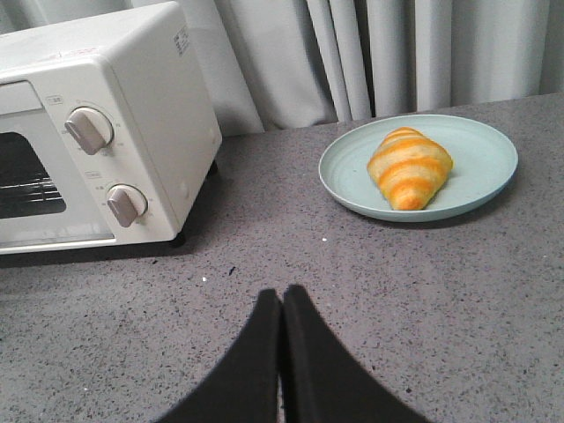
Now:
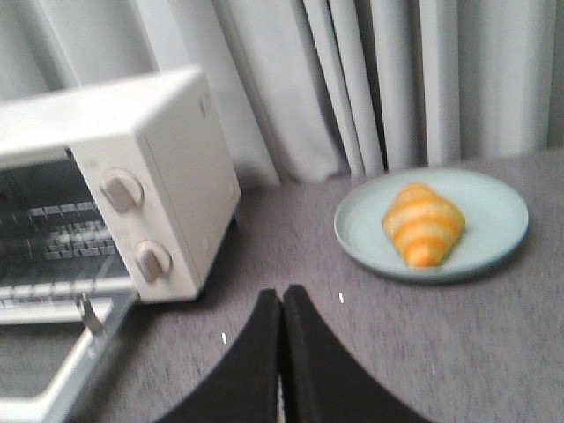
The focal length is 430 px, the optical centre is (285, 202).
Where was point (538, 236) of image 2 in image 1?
[525, 178]
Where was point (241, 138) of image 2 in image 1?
[223, 83]
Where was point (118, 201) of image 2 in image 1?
[86, 140]
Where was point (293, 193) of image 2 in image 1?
[278, 139]
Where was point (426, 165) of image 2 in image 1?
[414, 111]
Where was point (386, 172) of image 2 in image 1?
[373, 118]
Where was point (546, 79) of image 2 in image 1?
[541, 18]
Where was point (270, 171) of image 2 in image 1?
[254, 118]
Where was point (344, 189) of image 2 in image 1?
[330, 134]
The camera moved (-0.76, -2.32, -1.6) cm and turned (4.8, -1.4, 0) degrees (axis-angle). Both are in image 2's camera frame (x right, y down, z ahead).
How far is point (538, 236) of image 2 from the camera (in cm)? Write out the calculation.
Match in image 1: (525, 178)
Lens distortion: small
Without the rotation = (525, 178) rotated by (-4.8, 1.4, 0) degrees = (539, 214)
Shift in y = 214 - 236 = -22 px
Pixels from centre = 214 - 202 = 12 px
Depth = (focal length × move down - pixels from centre × move ahead) / shift = (430 × (-2.32) - 12 × (-1.6)) / (-22) = (-997.6 - (-19.2)) / (-22) = -978.4 / (-22) = 44.5 cm
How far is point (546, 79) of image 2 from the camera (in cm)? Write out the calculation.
Match in image 1: (541, 18)
Lens distortion: small
Without the rotation = (541, 18) rotated by (-4.8, 1.4, 0) degrees = (547, 57)
Shift in y = 57 - 79 = -22 px
Pixels from centre = 57 - 202 = -145 px
Depth = (focal length × move down - pixels from centre × move ahead) / shift = (430 × (-2.32) - (-145) × (-1.6)) / (-22) = (-997.6 - 232) / (-22) = -1229.6 / (-22) = 55.9 cm
